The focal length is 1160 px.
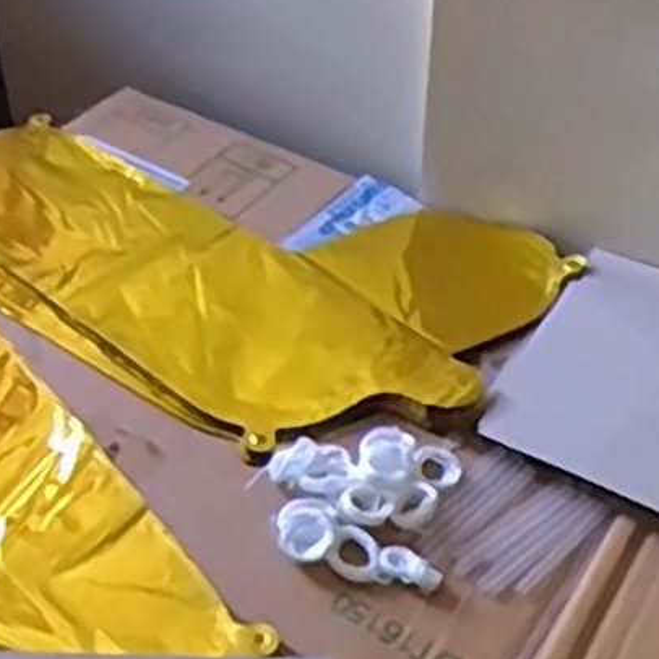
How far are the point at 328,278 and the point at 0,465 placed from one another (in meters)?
0.224

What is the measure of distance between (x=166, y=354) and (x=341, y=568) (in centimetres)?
17.8

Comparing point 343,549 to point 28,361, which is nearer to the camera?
point 343,549

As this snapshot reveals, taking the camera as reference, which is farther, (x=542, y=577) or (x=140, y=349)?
(x=140, y=349)

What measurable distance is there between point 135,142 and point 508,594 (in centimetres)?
45.2

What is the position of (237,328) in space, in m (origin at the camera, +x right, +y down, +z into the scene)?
(-0.054, -0.001, 0.683)

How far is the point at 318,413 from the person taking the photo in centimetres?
63.4

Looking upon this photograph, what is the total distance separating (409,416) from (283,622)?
0.461ft

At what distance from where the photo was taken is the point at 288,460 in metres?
0.600

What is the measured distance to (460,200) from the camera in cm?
77.5

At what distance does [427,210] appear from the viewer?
2.580ft

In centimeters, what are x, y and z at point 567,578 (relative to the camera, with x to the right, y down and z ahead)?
(11.4, 11.8, 56.6)

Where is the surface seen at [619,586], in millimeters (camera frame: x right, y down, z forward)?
(138, 122, 563)

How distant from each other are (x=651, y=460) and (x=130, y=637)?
0.278 m

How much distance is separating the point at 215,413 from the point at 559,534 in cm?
19.4

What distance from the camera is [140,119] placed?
2.817 ft

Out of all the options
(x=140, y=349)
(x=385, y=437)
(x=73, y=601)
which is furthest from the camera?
(x=140, y=349)

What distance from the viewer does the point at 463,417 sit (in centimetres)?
62.9

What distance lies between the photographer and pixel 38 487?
1.928 feet

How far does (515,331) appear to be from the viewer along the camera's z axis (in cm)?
68.2

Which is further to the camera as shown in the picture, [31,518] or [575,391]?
[575,391]

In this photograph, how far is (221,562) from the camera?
564 millimetres

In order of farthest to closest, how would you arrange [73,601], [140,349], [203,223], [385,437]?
[203,223] → [140,349] → [385,437] → [73,601]
